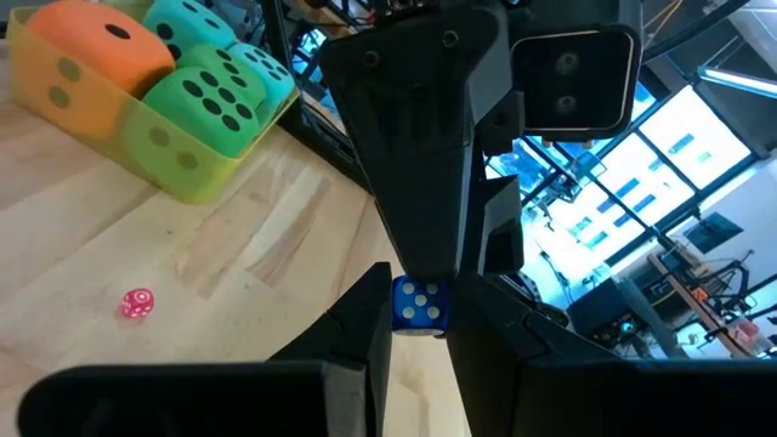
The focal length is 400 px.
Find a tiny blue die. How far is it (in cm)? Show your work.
Location: (418, 307)
Edges: (421, 283), (421, 333)
Span in the image = 333 - 283 = 50 px
Real span ≈ 1.2 cm
Distance from the camera = focal length × real span / span in the image = 400 × 1.2 / 50 = 9.6 cm
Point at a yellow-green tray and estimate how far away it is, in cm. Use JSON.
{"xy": [182, 158], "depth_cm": 31.9}
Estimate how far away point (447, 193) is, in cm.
10.1
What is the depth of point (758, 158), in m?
4.117
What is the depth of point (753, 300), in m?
3.200
